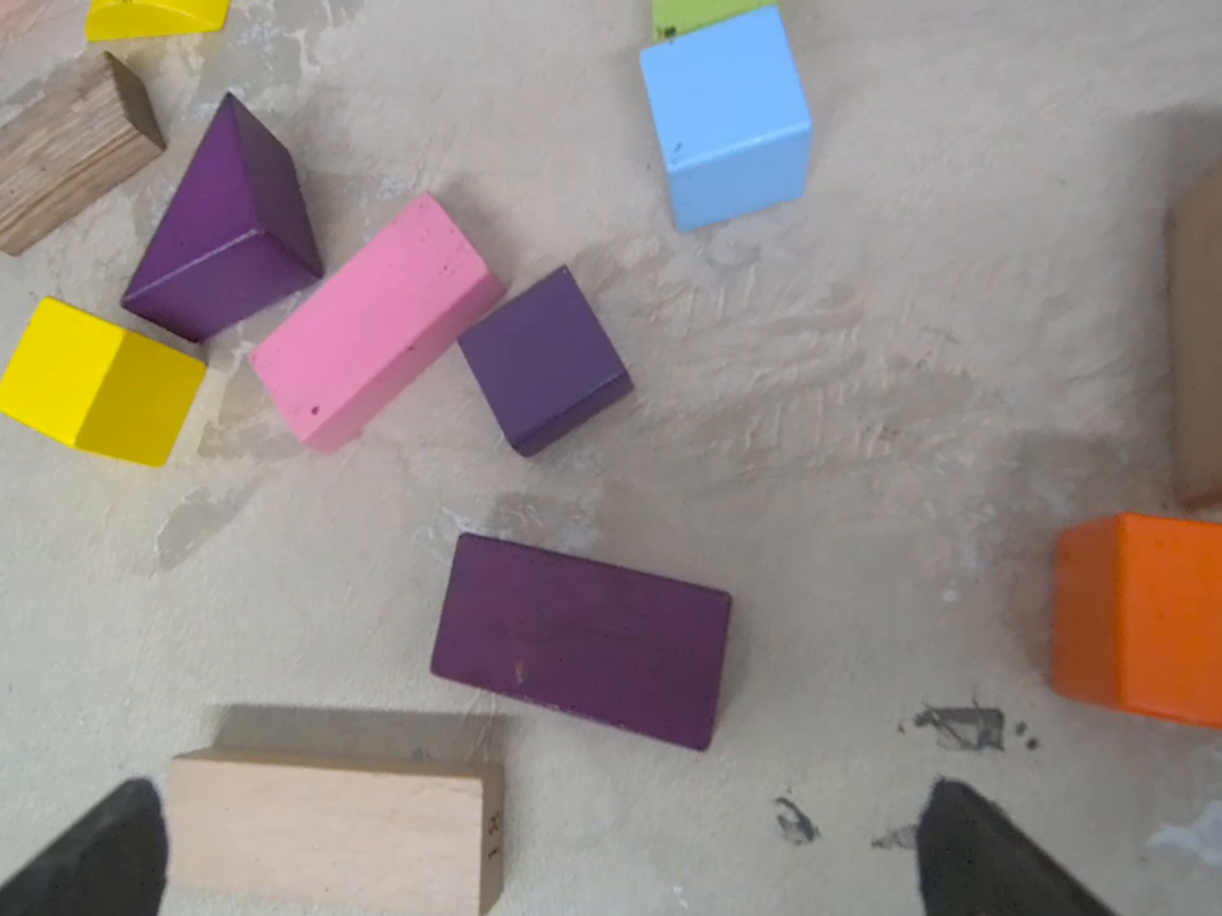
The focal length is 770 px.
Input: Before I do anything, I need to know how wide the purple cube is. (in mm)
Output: 31
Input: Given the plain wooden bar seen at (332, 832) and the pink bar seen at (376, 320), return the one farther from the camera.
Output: pink bar
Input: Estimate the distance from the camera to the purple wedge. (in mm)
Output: 190
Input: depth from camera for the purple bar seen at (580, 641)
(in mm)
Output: 160
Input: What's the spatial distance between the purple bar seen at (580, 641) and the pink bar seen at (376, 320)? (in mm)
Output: 87
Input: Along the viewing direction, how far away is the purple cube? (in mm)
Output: 176
